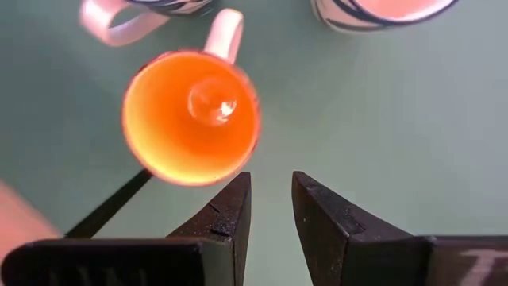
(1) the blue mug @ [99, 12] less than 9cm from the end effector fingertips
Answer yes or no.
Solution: no
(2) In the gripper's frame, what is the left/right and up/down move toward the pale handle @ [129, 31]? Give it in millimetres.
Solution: left by 92; up by 66
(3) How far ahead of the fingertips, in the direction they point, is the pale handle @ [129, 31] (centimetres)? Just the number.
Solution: 9.0
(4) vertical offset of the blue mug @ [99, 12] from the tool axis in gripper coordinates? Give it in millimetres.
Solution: up by 75
